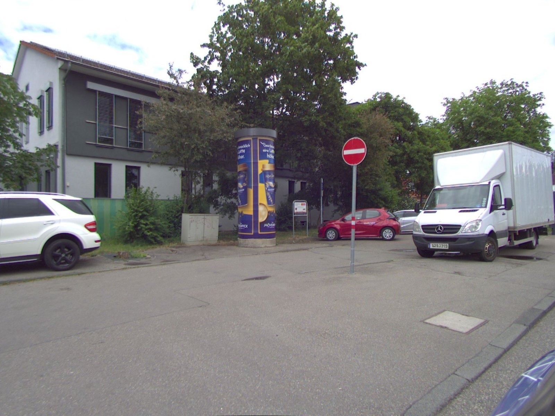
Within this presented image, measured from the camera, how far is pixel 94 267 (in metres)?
8.30

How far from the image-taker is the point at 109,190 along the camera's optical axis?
16.3m

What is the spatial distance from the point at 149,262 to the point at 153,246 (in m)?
2.90

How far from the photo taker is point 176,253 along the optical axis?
10.8 metres

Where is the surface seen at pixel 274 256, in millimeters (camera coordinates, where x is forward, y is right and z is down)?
(10356, -114, 1397)

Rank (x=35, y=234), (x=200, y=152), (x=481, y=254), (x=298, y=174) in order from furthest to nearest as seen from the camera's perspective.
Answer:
(x=298, y=174), (x=200, y=152), (x=481, y=254), (x=35, y=234)

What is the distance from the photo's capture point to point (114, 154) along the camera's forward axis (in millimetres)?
16238

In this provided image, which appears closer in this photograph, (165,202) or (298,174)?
(165,202)

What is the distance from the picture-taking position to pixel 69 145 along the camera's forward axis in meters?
14.7

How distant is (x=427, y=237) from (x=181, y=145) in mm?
8954

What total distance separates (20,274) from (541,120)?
52592mm

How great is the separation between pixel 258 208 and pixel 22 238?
23.3 ft

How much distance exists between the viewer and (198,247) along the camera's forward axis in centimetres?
1151

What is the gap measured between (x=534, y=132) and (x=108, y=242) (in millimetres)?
49299

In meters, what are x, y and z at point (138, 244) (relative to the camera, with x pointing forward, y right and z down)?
(12.08, -5.00, 1.27)

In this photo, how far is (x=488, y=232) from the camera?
9518mm

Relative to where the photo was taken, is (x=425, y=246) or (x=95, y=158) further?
(x=95, y=158)

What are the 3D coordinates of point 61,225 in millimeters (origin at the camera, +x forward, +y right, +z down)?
(7758, -5065, 400)

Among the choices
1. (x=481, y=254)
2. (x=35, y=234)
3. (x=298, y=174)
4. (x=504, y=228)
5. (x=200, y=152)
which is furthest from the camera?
(x=298, y=174)

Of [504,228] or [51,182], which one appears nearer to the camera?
[504,228]

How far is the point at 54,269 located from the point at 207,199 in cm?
955

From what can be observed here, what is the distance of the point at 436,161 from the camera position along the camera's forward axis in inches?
489

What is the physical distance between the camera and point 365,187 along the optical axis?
2247cm
